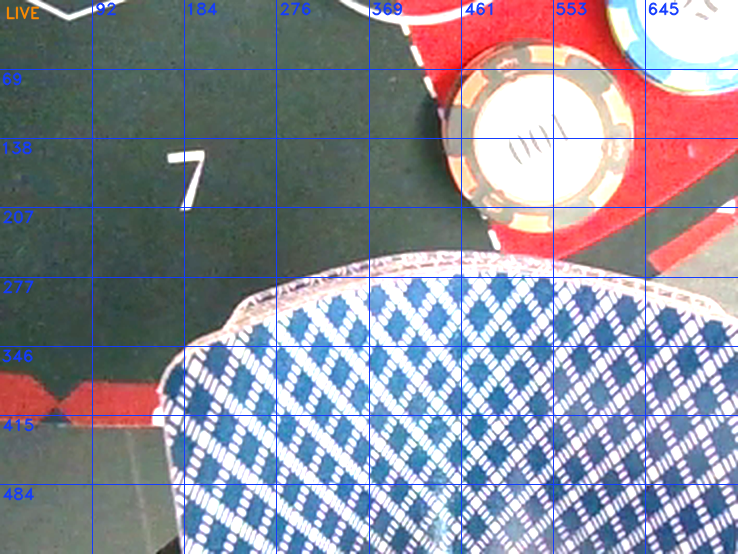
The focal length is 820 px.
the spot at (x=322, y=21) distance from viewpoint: 18.6 centimetres
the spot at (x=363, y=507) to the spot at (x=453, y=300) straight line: 2.2 centimetres
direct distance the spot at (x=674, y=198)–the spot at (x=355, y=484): 13.4 centimetres
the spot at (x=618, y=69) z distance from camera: 18.1 centimetres
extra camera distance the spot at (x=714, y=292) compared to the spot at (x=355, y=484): 11.0 centimetres
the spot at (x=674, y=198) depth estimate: 18.4 centimetres
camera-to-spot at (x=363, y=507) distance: 7.9 centimetres
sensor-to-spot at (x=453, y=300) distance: 7.5 centimetres
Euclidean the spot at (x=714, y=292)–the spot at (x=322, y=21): 11.2 centimetres
